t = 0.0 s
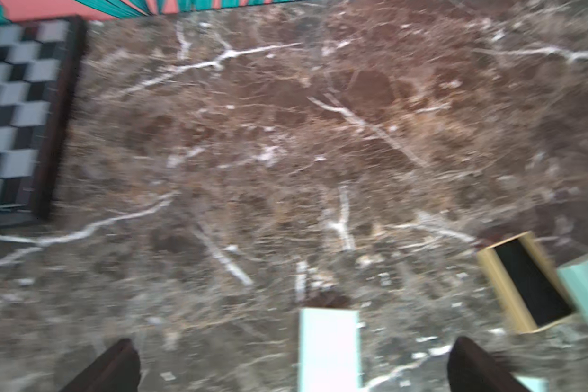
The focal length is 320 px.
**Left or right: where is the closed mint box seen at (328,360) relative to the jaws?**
right

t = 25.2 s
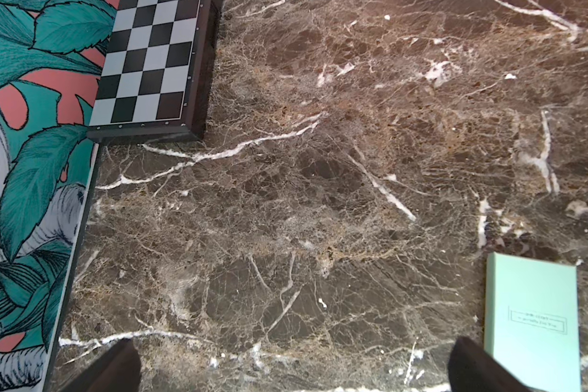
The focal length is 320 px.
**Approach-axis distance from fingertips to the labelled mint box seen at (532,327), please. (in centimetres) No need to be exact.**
9

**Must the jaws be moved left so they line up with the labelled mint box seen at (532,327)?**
No

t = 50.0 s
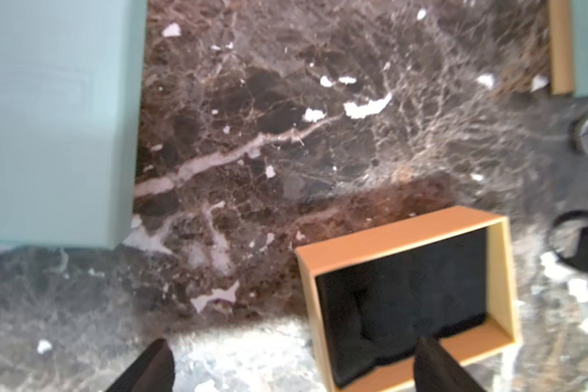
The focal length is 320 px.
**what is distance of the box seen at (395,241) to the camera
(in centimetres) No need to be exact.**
12

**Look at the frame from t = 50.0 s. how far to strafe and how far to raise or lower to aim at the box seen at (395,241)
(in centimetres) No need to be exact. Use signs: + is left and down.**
[-4, -1]

